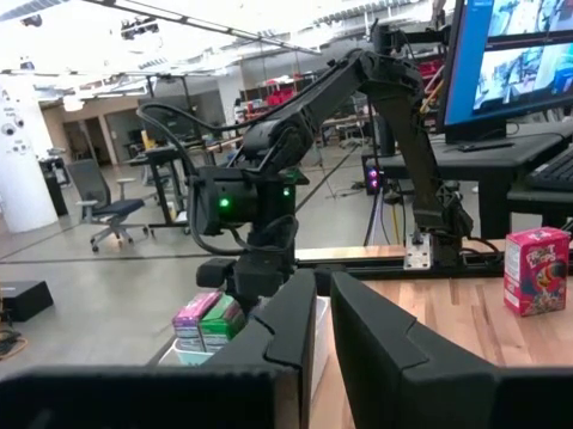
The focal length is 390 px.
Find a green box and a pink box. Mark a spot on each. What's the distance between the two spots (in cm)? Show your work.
Green box: pixel (224, 322), depth ≈ 47.7 cm
Pink box: pixel (537, 249), depth ≈ 50.9 cm
Difference across the image ≈ 41.9 cm
Depth difference = 50.9 - 47.7 = 3.2 cm
Straight-line distance = √(difference across the image² + depth difference²) = √(41.9² + 3.2²) = 42.0 cm
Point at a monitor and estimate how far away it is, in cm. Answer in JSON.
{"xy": [526, 60], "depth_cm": 85.3}
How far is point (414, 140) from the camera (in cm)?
62.5
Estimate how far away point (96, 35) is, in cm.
441.3
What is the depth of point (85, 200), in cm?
354.9
